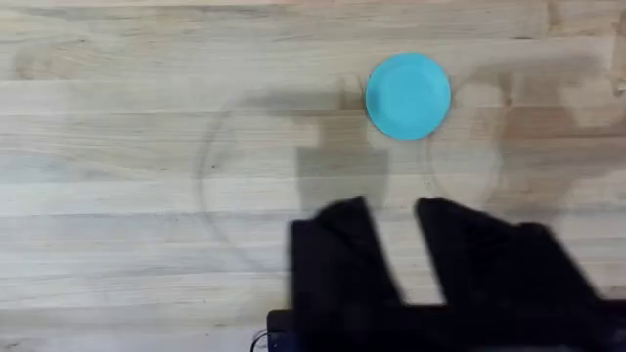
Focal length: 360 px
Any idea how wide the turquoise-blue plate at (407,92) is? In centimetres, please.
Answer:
11.5 centimetres
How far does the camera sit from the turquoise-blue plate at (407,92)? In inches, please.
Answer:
19.0 inches
